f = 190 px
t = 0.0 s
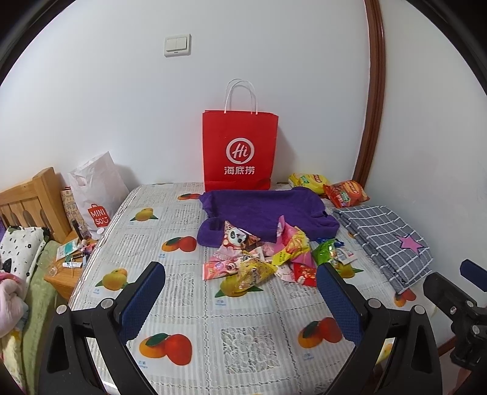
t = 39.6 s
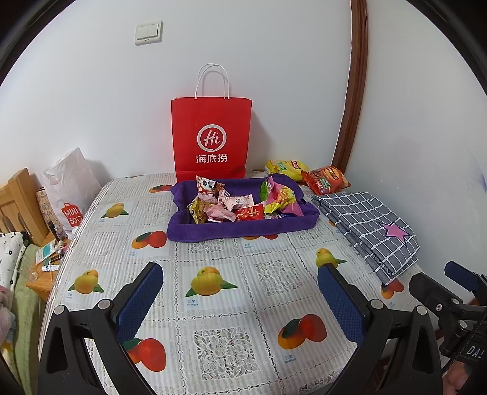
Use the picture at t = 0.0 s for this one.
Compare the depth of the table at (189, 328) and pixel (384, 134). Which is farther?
pixel (384, 134)
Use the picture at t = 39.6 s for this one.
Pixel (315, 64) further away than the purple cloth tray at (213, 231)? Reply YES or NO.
YES
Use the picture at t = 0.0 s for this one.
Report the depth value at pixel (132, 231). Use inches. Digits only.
17.0
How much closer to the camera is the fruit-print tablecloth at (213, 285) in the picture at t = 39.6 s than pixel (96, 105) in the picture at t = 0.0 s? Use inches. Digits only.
6.3
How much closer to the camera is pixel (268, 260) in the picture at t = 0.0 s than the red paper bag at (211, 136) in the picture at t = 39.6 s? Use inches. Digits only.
5.6
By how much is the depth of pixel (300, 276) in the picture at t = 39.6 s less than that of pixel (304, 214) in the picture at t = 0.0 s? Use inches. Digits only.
8.4
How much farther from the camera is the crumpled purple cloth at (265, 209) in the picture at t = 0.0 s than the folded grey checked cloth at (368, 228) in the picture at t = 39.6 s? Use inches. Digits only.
5.3
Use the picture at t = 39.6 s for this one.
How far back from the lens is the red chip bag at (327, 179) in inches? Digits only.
23.4
